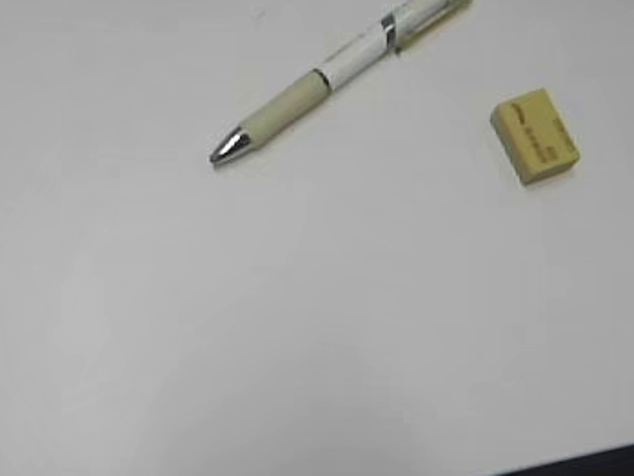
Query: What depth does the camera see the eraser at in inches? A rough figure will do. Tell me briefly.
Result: About 13 inches from the camera.
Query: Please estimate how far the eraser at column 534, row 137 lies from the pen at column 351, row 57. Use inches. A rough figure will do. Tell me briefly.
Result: It comes to 3 inches.
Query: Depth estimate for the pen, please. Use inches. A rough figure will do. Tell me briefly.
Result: Depth: 14 inches.
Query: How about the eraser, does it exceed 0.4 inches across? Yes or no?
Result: yes
